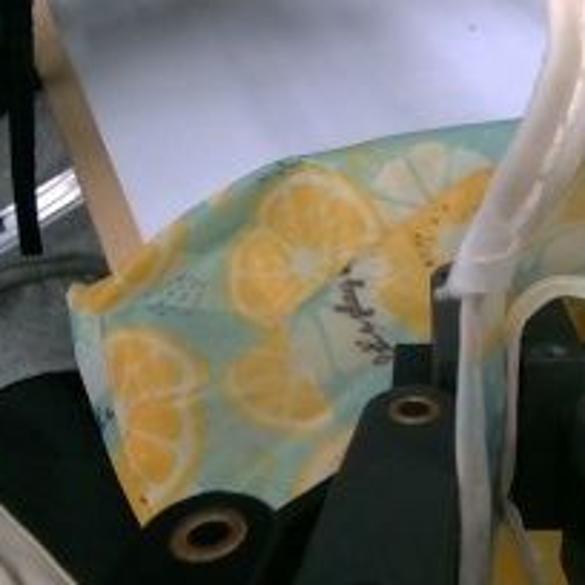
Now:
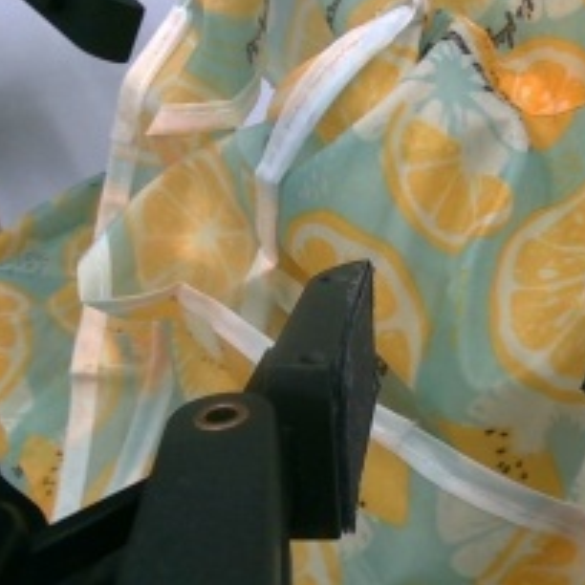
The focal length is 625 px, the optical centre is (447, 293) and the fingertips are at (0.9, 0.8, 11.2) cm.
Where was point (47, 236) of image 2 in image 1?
[202, 247]
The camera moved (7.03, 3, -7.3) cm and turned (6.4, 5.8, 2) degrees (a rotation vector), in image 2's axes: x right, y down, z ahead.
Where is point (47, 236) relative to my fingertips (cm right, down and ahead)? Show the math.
In image 1: (202, 247)
Lens distortion: small
With the camera's turn undone = (202, 247) rotated by (-6.4, -5.8, -2) degrees = (126, 327)
Disparity in y = 327 - 236 = 91 px
Pixels from centre = 327 - 293 = 34 px
Depth = (focal length * move down - pixels from centre * move ahead) / disparity = (625 * 3 - 34 * (-7.3)) / 91 = (1875 - (-248.2)) / 91 = 2123.2 / 91 = 23.3 cm
Right of the camera = (x - centre x) * depth / focal length = (47 - 447) * 23.3 / 625 = -14.9 cm
Down from the camera = (y - centre y) * depth / focal length = (236 - 293) * 23.3 / 625 = -2.1 cm
From the fingertips = (right, down, depth) - fingertips = (-14.9, -2.1, 23.3) - (0.9, 0.8, 11.2) = (-15.8, -2.9, 12.1) cm
Between the fingers? no
